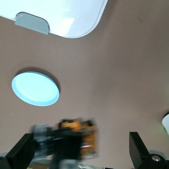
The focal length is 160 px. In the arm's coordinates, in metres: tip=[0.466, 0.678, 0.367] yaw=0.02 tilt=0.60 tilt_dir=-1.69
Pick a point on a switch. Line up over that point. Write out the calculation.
Switch: at (90, 138)
Going straight down, the gripper lands at: (99, 12)
Offset right in the image ≈ 0.006 m, ignoring height (the point only appears left of the landing spot because of the viewpoint)
Offset up in the image ≈ -0.029 m
Image right, in the arm's axes = (cos(yaw), sin(yaw)) = (cos(0.02), sin(0.02)) = (1.000, 0.020)
Image up, in the arm's axes = (-sin(yaw), cos(yaw)) = (-0.020, 1.000)
Move = offset right × image right + offset up × image up = 0.006 × (1.000, 0.020) + (-0.029) × (-0.020, 1.000) = (0.007, -0.029) m
Target = tip + move = (0.466, 0.678) + (0.007, -0.029) = (0.473, 0.649) m
Length of the move = √(0.007² + (-0.029)²) = 0.030 m
Lined up to begin with (within 0.02 m)? 0.030 ≥ 0.02, so no
